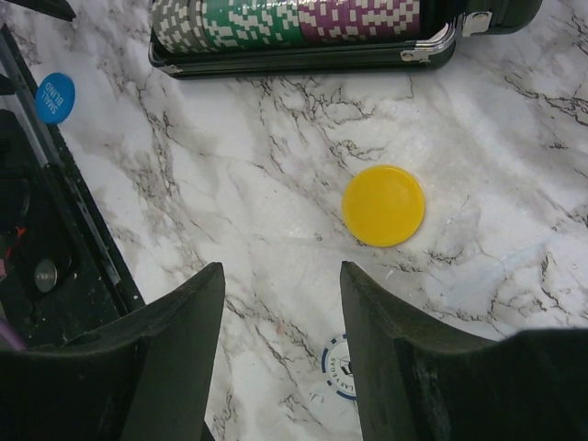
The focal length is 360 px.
Is the yellow disc located at (384, 197) positioned to the left or right of the gripper in this frame? right
The blue disc located at (56, 92), relative to the gripper: left side or right side? left
How far is the yellow disc located at (384, 197) from me, looking through this camera? Give it in millimetres. 219 millimeters
What advance is still needed to bring the fingertips level with the blue disc located at (56, 92)? Give it in millimetres. 239 millimeters
